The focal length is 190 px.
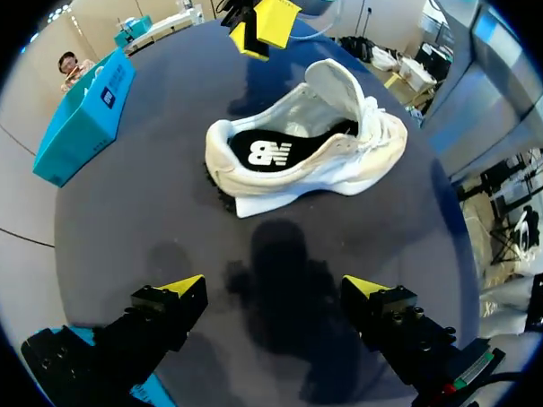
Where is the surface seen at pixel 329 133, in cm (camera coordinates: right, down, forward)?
(8.0, -9.8, 24.1)

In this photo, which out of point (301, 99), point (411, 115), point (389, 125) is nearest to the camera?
point (301, 99)

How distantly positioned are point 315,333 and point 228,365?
0.432ft

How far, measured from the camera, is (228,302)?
0.217m

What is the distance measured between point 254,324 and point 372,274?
170mm

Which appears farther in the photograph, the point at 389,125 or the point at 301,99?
the point at 389,125

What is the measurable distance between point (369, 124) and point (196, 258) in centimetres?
27.3

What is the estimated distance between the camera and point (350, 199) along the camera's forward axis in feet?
0.819

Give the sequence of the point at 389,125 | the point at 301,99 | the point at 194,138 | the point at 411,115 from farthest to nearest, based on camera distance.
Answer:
the point at 411,115 > the point at 194,138 > the point at 389,125 > the point at 301,99

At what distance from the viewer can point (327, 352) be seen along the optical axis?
18.8cm

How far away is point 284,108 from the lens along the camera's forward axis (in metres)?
0.192

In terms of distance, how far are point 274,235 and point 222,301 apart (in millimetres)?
113

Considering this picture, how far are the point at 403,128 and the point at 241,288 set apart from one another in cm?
31.9

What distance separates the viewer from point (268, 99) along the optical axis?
1.030ft

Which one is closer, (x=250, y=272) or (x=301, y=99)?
(x=301, y=99)

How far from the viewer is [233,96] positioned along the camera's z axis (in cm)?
32.2

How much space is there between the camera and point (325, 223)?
0.242m

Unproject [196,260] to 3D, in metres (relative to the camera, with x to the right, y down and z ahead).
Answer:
(-0.102, 0.077, 0.235)

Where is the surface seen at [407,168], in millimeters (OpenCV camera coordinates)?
(232, -62, 261)

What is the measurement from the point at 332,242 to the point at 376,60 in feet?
7.489

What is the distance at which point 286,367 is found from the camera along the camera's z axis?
18.5 cm

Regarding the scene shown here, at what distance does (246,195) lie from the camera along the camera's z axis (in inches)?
8.14

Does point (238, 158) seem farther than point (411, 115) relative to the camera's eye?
No
